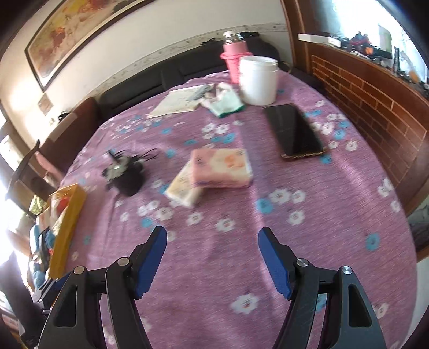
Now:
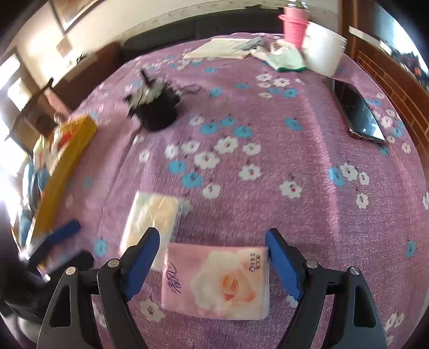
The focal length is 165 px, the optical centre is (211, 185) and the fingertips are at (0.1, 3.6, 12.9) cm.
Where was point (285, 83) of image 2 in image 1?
[225, 128]
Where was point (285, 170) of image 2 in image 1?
[221, 210]
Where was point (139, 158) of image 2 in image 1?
[121, 218]
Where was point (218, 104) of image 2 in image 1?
[172, 164]
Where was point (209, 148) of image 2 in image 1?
[166, 204]
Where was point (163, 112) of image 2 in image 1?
[132, 180]
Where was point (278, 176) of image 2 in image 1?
[216, 216]
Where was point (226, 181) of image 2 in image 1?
[179, 227]
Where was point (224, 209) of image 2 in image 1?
[178, 248]
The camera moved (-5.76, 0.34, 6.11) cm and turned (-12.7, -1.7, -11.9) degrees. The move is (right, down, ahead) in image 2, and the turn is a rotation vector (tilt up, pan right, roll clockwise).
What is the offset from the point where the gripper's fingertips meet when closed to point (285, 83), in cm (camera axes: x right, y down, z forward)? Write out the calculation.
Match in image 1: (225, 128)
Lens distortion: too large to triangulate
Depth by eye: about 21.5 cm
Right of the camera: about 12.3 cm
Down from the camera: about -17.0 cm
From the fingertips = (right, down, depth) - fingertips = (12.3, -17.0, 21.5) - (0.1, 3.6, 12.9) = (12.2, -20.6, 8.6) cm
Would closing now pinch that exact spot? no
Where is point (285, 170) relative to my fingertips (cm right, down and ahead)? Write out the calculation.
Match in image 1: (221, 210)
Lens distortion: too large to triangulate
Depth by eye: about 15.1 cm
Right of the camera: about 7.3 cm
Down from the camera: about -1.4 cm
From the fingertips = (right, down, depth) - fingertips = (7.3, -1.4, 15.1) - (0.1, 3.6, 12.9) = (7.2, -5.0, 2.2) cm
Would closing now pinch that exact spot? no
